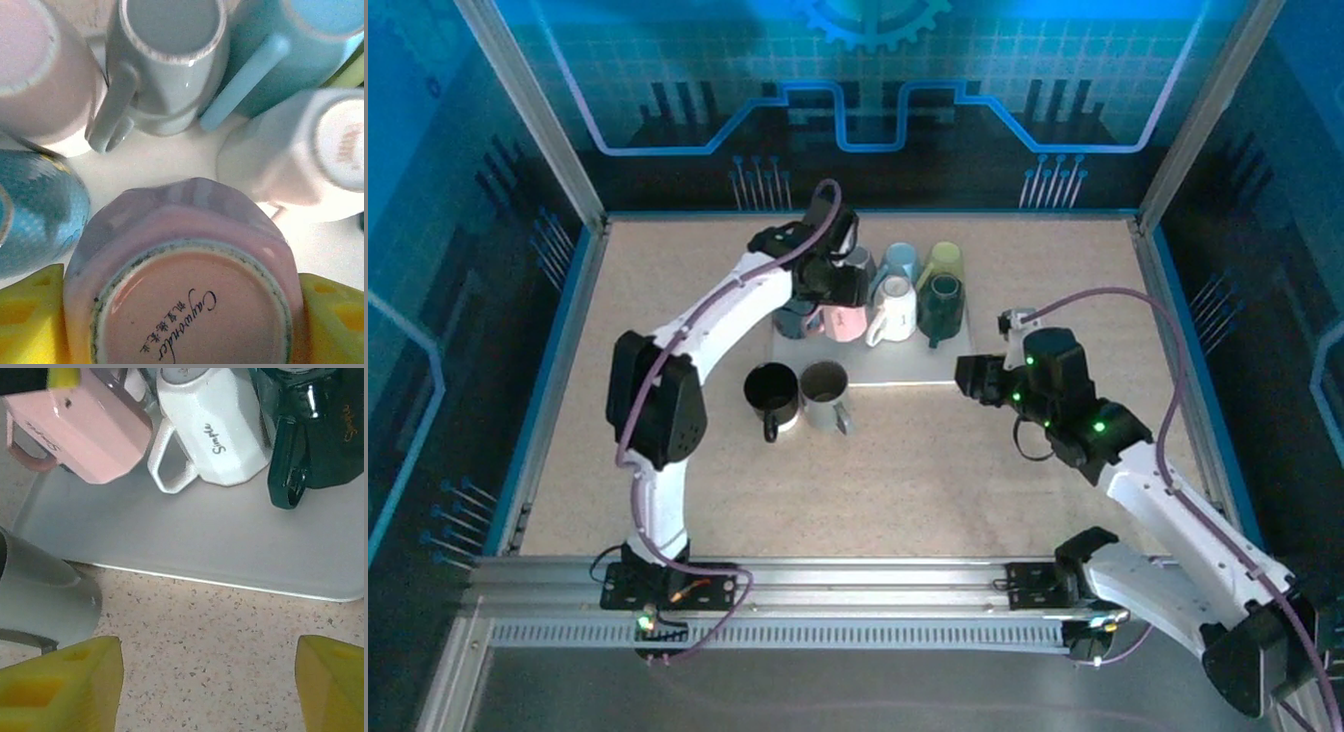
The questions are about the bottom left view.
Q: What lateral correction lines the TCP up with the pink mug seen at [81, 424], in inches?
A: Approximately 3.5 in left.
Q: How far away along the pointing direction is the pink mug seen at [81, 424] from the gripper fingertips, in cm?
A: 19.7 cm along the approach axis.
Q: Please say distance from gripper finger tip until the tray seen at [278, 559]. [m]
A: The gap is 0.216 m.
